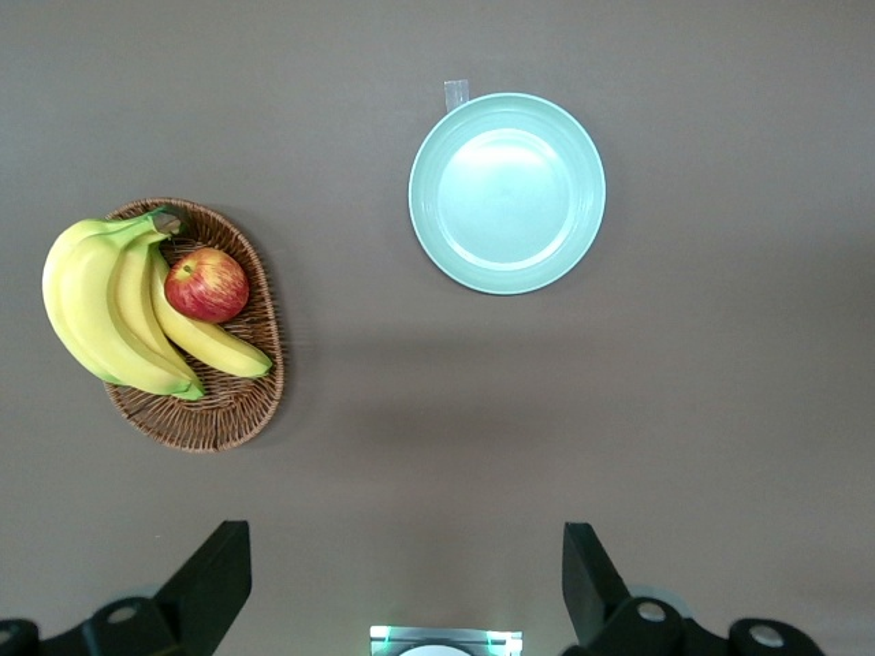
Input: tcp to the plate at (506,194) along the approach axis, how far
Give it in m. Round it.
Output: The forward offset of the plate at (506,194) from the gripper's fingertips along the gripper's pointing direction is 0.40 metres.
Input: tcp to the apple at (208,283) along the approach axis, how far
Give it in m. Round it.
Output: The forward offset of the apple at (208,283) from the gripper's fingertips along the gripper's pointing direction is 0.35 metres.
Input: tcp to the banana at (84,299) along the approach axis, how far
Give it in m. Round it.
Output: The forward offset of the banana at (84,299) from the gripper's fingertips along the gripper's pointing direction is 0.31 metres.
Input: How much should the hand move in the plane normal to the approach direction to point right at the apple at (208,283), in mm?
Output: The sideways and vertical offset from the gripper's axis to the apple at (208,283) is 215 millimetres left and 80 millimetres up.
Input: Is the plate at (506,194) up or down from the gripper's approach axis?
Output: For pointing at the plate at (506,194), the required vertical shift in gripper coordinates is up.
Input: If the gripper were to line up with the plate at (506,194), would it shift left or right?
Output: Relative to the end effector, the plate at (506,194) falls on the right.
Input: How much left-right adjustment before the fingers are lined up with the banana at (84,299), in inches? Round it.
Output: Seen from the wrist camera, the banana at (84,299) is offset from the fingertips by 12 inches left.
